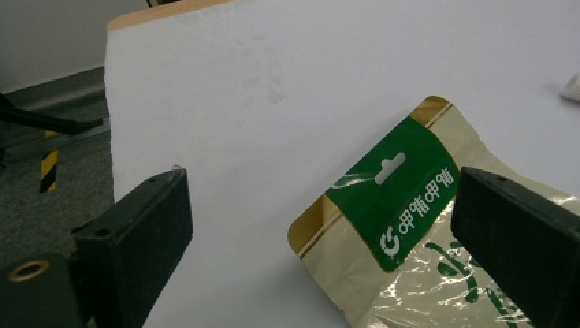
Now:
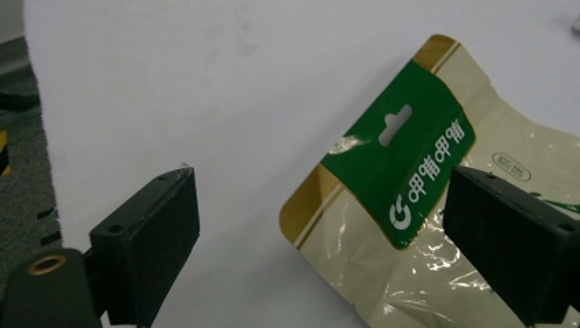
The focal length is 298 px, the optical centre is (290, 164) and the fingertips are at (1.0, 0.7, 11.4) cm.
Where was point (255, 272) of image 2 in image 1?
[263, 279]
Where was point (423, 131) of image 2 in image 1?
[415, 175]
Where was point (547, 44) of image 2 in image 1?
[538, 108]
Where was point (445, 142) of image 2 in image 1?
[435, 186]
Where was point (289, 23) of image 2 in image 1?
[312, 79]
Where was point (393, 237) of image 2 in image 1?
[382, 260]
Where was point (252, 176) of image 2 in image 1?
[269, 203]
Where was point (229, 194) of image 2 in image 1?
[249, 216]
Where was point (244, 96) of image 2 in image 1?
[270, 136]
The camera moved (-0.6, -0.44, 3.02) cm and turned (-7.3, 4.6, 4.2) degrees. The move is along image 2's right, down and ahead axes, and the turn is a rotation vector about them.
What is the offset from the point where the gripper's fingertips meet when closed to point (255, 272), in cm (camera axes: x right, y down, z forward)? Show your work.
Same point in image 1: (263, 279)
Lens distortion: small
With the camera's turn undone = (263, 279) rotated by (7.3, -4.6, -4.2) degrees = (247, 241)
Parallax in y = 241 - 272 = -31 px
Pixels from centre = 241 - 164 = 77 px
Depth = (focal length · move down - pixels from centre · move ahead) / parallax = (298 · (-0.44) - 77 · 3.02) / (-31) = (-131.12 - 232.54) / (-31) = -363.66 / (-31) = 11.7 cm
Right of the camera = (x - centre x) · depth / focal length = (255 - 290) · 11.7 / 298 = -1.4 cm
Down from the camera = (y - centre y) · depth / focal length = (272 - 164) · 11.7 / 298 = 4.2 cm
Offset = (right, down, depth) - fingertips = (-1.4, 4.2, 11.7) - (1.0, 0.7, 11.4) = (-2.4, 3.5, 0.3) cm
Would the fingertips close on that exact spot? no
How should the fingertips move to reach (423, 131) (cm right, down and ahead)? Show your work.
Same point in image 1: (415, 175)
Lens distortion: small
With the camera's turn undone = (415, 175) rotated by (7.3, -4.6, -4.2) degrees = (387, 129)
Parallax in x = 387 - 423 = -36 px
Pixels from centre = 387 - 290 = 97 px
Depth = (focal length · move right - pixels from centre · move ahead) / parallax = (298 · (-0.6) - 97 · 3.02) / (-36) = (-178.8 - 292.94) / (-36) = -471.74 / (-36) = 13.1 cm
Right of the camera = (x - centre x) · depth / focal length = (423 - 290) · 13.1 / 298 = 5.8 cm
Down from the camera = (y - centre y) · depth / focal length = (131 - 164) · 13.1 / 298 = -1.5 cm
Offset = (right, down, depth) - fingertips = (5.8, -1.5, 13.1) - (1.0, 0.7, 11.4) = (4.8, -2.2, 1.7) cm
Would the fingertips close on that exact spot? no
